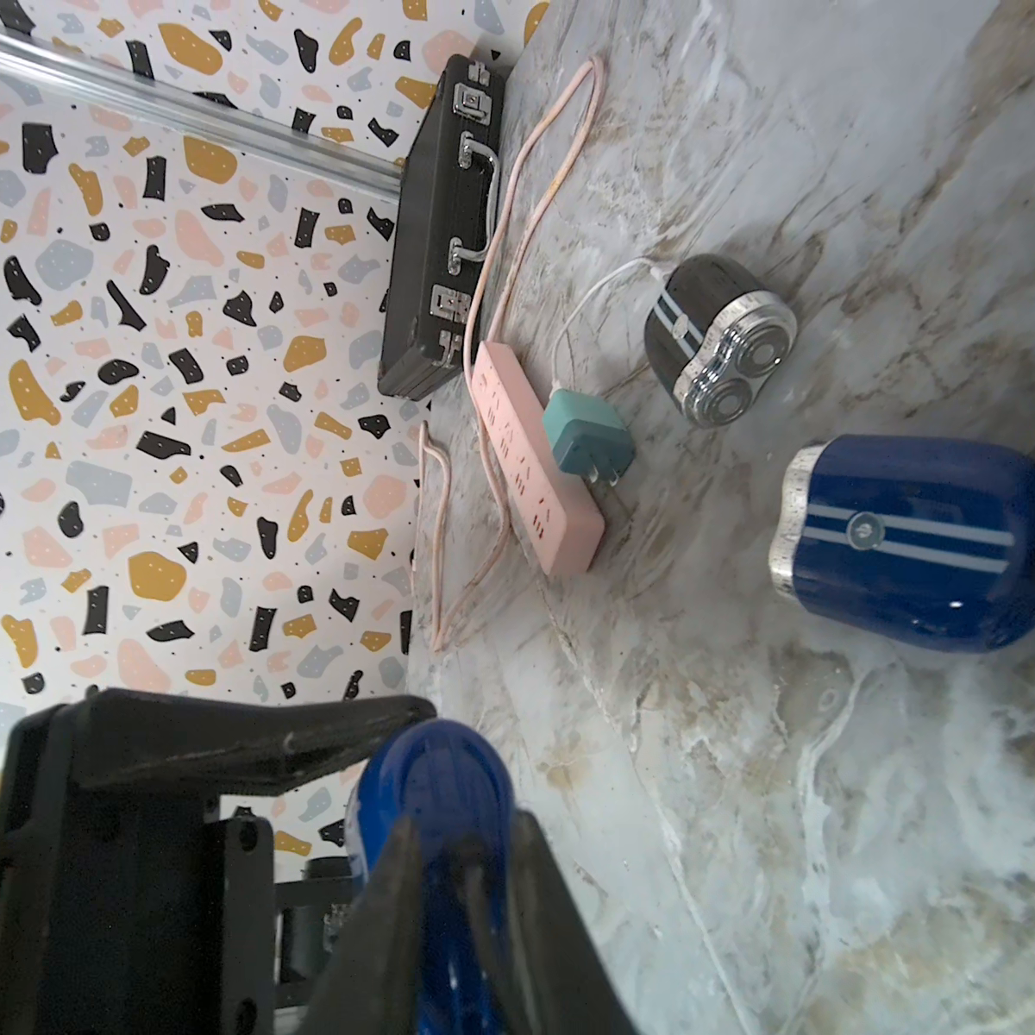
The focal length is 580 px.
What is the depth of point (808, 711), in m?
0.214
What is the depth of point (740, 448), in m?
0.258
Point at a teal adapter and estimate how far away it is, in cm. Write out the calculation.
Position in the image: (587, 441)
Edges: (543, 418), (634, 457)
Size in pixels = sqrt((634 - 543)**2 + (457 - 418)**2) = 99 px
Physical size ~ 5.6 cm
Distance from the camera = focal length * physical size / size in pixels = 580 * 5.6 / 99 = 32.8 cm
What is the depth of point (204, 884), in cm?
16.1
